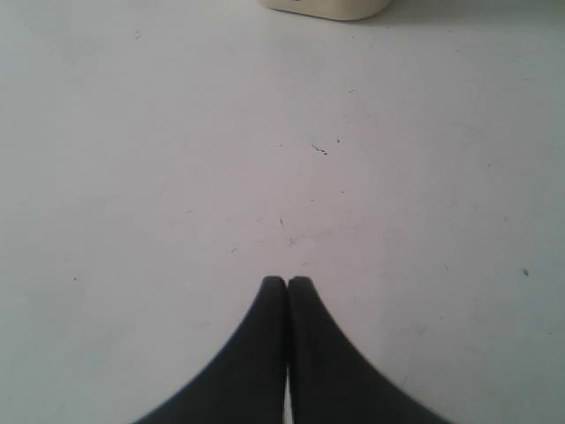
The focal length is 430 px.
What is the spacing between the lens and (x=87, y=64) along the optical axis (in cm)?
42.8

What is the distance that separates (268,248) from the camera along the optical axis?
261mm

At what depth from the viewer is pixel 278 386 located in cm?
6.9

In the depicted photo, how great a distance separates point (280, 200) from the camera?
28.8 centimetres

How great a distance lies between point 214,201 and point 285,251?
6.4 cm

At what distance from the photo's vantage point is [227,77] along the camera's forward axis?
395mm

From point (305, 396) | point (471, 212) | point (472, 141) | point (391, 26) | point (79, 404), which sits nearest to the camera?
point (305, 396)

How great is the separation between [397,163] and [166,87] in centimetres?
21.8

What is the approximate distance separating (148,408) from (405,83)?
302 millimetres

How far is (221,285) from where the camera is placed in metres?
0.246

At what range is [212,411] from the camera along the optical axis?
6.1cm

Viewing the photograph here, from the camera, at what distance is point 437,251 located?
9.93 inches

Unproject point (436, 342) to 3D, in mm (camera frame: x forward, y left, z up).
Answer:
(216, -77, -74)

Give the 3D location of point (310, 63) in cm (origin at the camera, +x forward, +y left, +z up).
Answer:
(39.8, -2.7, 11.8)

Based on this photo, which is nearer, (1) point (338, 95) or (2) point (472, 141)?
(2) point (472, 141)

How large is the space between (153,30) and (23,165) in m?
0.213

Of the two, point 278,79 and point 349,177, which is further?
point 278,79

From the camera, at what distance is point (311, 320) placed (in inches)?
3.58

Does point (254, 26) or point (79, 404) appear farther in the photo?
point (254, 26)

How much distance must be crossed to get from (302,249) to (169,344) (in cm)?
9.0

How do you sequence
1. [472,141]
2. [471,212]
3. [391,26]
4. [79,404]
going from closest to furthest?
[79,404], [471,212], [472,141], [391,26]

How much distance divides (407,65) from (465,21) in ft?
0.315

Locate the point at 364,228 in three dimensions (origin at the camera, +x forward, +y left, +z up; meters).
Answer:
(0.267, -0.051, -0.022)
